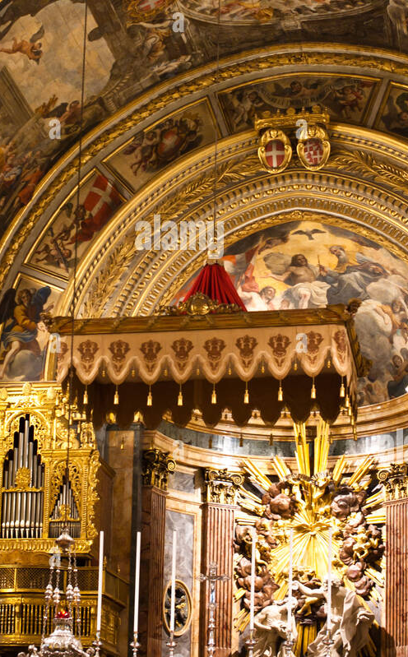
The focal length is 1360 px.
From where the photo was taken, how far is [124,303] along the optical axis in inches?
859

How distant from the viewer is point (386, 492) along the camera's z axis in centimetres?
2273

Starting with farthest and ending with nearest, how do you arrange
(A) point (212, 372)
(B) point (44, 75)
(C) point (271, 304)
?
(C) point (271, 304), (B) point (44, 75), (A) point (212, 372)

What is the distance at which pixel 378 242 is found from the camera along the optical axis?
21.8m

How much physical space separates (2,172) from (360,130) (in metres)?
5.69

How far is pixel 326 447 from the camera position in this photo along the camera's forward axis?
933 inches

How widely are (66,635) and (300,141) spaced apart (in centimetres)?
1077

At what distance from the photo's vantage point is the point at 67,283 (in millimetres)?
21328

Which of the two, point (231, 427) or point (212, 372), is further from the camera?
point (231, 427)

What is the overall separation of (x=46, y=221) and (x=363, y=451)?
6.90 meters

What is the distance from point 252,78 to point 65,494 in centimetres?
695

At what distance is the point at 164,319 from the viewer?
47.0 feet

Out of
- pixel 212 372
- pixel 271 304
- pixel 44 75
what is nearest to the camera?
pixel 212 372

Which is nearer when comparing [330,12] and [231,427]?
[330,12]

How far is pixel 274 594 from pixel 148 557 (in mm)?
3345

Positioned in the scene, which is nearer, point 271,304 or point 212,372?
point 212,372

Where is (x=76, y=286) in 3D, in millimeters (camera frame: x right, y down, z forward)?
(-1996, -655, 21224)

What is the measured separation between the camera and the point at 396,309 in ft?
74.7

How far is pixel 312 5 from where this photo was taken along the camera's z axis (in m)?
19.7

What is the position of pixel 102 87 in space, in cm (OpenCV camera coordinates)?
(-150, -356, 1998)

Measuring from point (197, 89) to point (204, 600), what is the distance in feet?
27.3

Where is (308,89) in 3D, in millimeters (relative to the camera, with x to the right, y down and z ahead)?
(1641, -3743, 21216)

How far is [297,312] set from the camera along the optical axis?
14.0 m
